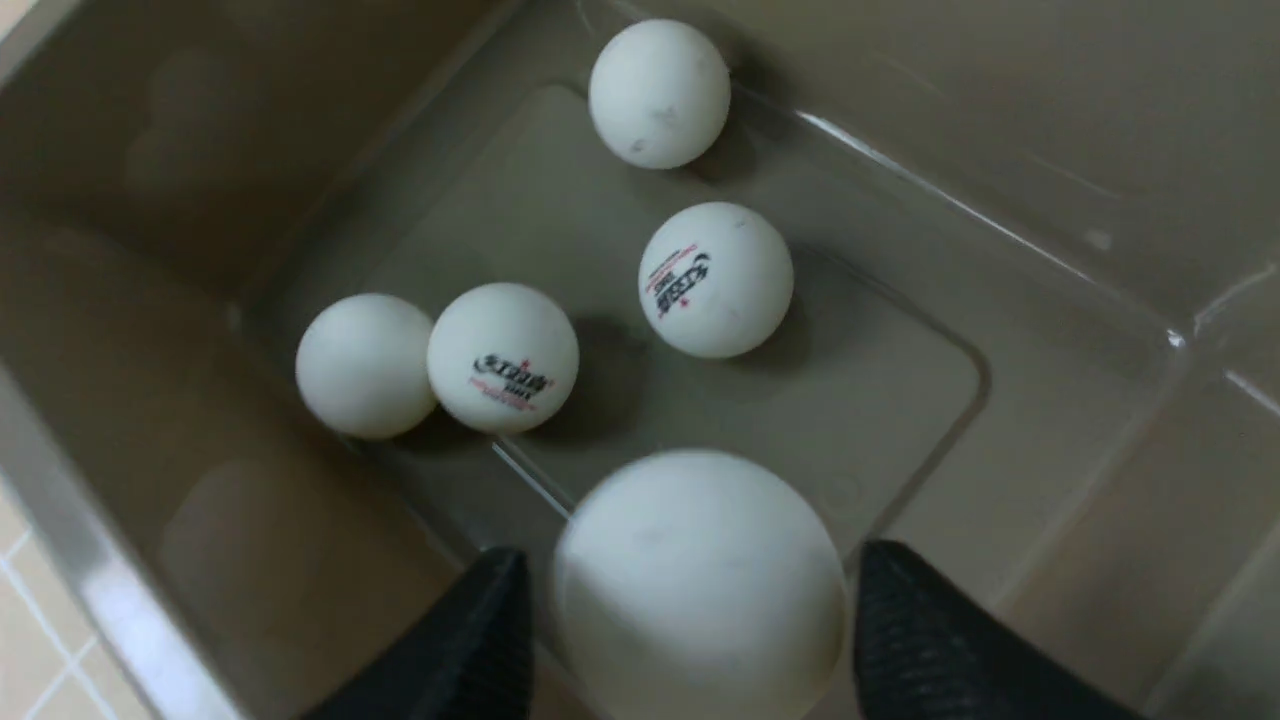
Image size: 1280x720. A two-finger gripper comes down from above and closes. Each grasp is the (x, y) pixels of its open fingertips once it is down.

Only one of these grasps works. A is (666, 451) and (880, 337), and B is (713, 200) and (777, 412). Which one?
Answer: B

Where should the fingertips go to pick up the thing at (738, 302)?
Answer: [[626, 357], [833, 255]]

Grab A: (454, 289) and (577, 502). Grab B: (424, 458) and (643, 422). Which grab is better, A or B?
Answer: A

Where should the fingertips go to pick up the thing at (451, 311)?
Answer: [[456, 464], [598, 293]]

